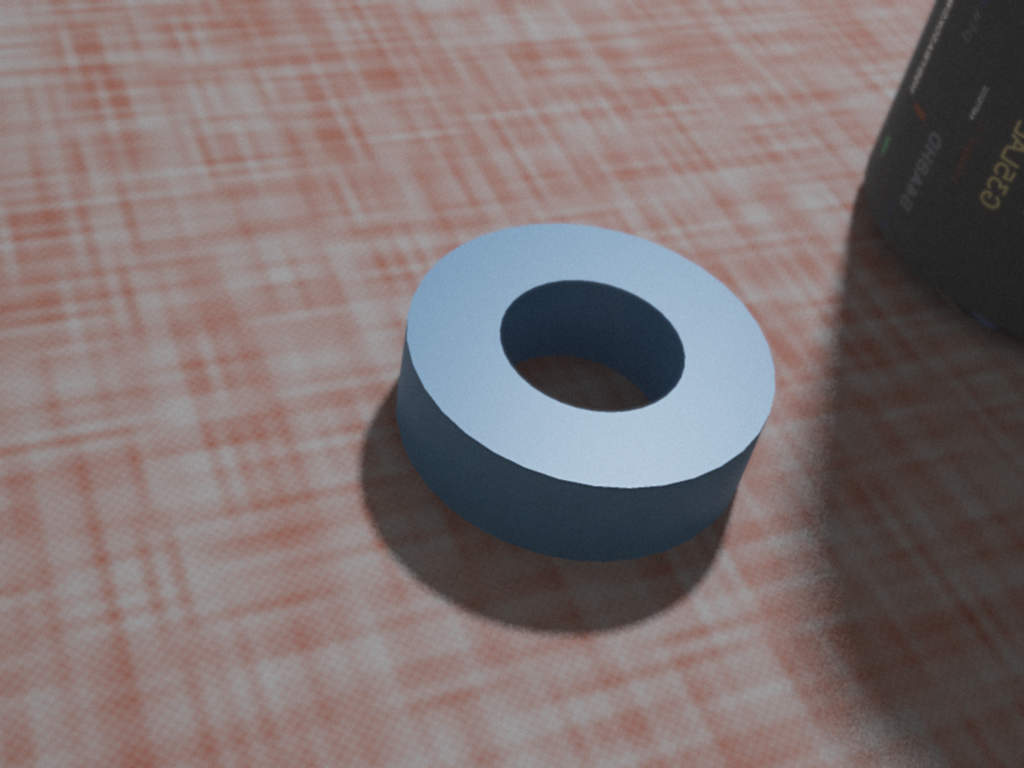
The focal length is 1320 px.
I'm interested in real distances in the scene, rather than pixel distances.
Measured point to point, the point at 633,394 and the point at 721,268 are 4.5 cm apart.
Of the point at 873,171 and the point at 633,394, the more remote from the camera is the point at 873,171.
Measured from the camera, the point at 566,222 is 27.5 cm away.
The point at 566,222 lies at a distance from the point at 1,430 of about 12.0 cm.
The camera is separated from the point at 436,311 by 22.2 cm.
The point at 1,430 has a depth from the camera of 21.4 cm.
